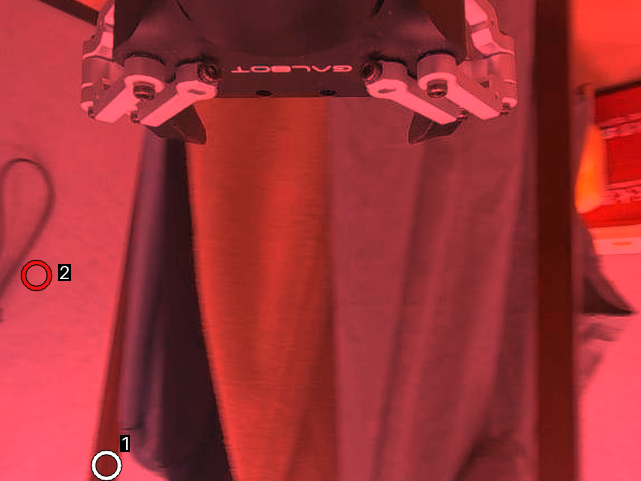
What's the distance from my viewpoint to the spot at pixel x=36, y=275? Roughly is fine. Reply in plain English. About 1.2 m from the camera.
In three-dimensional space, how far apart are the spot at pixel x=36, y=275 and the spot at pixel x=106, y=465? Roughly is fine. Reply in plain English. Straight line: 0.8 m.
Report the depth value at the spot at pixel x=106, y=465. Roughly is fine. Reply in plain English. 0.7 m from the camera.
